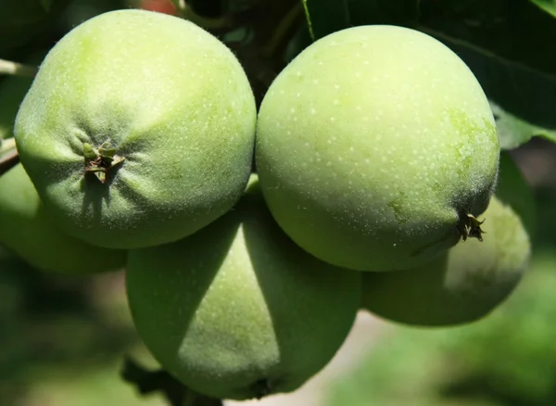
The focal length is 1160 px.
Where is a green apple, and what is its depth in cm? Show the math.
Location: (376, 149)
Edges: (335, 32), (417, 262)
Span in the image = sqrt((417 - 335)^2 + (262 - 32)^2) = 244 px
True span: about 5.9 cm
Depth = focal length * true span / span in the image = 1160 * 5.9 / 244 = 28.0 cm
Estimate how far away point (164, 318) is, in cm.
30.6
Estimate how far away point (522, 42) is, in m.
0.333
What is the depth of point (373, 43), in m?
0.288
